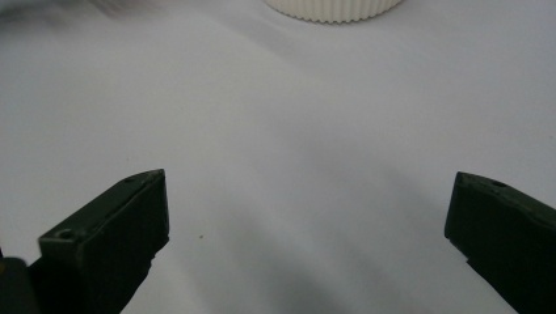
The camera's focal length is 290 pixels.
Query: Which is farther away in this picture, the spot at (22, 242) or the spot at (244, 41)?
Result: spot at (244, 41)
Query: Which is farther away in this picture, the spot at (434, 33) or the spot at (340, 185)?
Result: spot at (434, 33)
Query: Can you measure the spot at (485, 115) to the spot at (434, 33), in centimeters? A rough figure will do. Digits only.
Result: 8
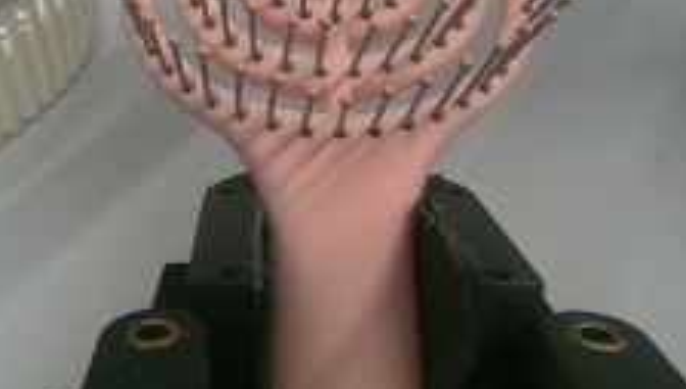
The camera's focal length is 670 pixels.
Query: Which is farther away in this picture, the spot at (68, 111) or the spot at (565, 338)?
Result: spot at (68, 111)
Query: Which is farther away in this picture, the spot at (50, 243) or the spot at (307, 366)?
Result: spot at (50, 243)
Query: Can you measure the spot at (154, 228) to the spot at (307, 366), in centimeters? A rough figure will do. Digits only.
Result: 12
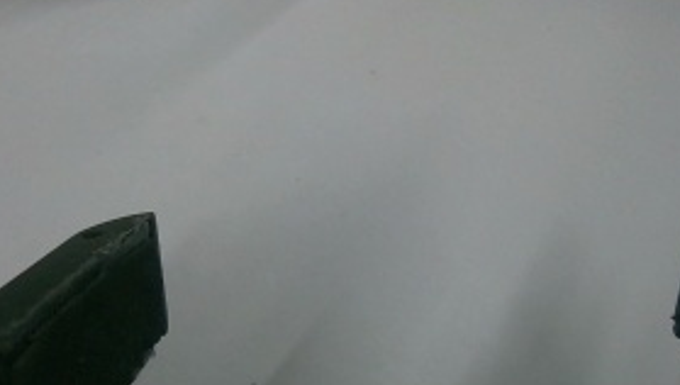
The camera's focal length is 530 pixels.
Query: Which is farther away in this picture, the spot at (196, 335) or the spot at (498, 84)?
Result: spot at (498, 84)
Query: Can you measure the spot at (196, 335) to the spot at (215, 81), in centimeters? A rough figure will do. Digits only.
Result: 9
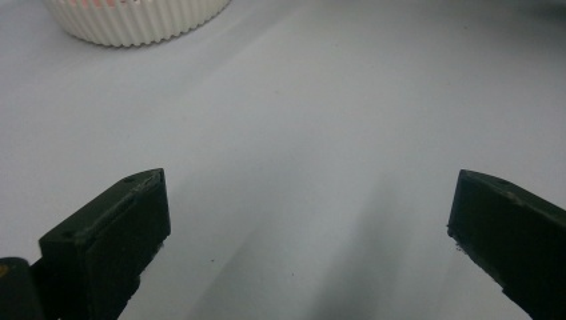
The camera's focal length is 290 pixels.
Query: Which is farther away in this picture, the spot at (543, 104) or the spot at (183, 306)?
Result: spot at (543, 104)
Query: Can you measure the spot at (74, 46) to the spot at (183, 306), in centimeters? A rough figure will do. Digits only.
Result: 21
